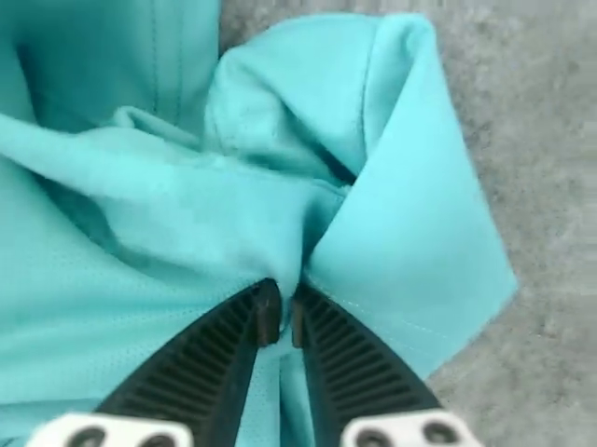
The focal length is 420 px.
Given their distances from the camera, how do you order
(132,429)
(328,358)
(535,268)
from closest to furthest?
(132,429) → (328,358) → (535,268)

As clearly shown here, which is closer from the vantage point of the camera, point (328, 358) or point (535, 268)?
point (328, 358)

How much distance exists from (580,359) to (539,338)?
2.2 centimetres

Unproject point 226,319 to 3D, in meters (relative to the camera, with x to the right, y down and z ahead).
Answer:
(-0.018, 0.026, 0.110)

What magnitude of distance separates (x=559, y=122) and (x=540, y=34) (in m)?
0.031

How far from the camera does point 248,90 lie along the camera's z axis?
0.429 feet

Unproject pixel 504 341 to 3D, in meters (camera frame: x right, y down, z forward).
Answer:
(0.084, 0.049, 0.169)

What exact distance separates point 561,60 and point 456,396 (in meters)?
0.132

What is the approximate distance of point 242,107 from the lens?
131 mm

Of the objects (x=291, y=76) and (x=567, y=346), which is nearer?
(x=291, y=76)

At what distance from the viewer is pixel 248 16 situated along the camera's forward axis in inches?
5.35

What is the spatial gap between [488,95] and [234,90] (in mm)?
86

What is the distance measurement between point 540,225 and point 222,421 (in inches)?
5.28

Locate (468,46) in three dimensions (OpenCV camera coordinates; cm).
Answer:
(5.8, -5.8, 14.1)

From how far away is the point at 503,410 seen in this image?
0.577ft

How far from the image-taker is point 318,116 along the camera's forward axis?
0.128 meters

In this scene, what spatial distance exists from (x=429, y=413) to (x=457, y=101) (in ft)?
0.354

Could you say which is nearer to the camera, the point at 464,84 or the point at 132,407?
the point at 132,407

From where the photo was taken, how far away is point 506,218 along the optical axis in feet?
0.516

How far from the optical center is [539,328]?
6.64 inches

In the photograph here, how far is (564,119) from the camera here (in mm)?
150

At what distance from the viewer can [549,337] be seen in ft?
0.558

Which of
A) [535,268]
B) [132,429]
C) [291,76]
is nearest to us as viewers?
[132,429]
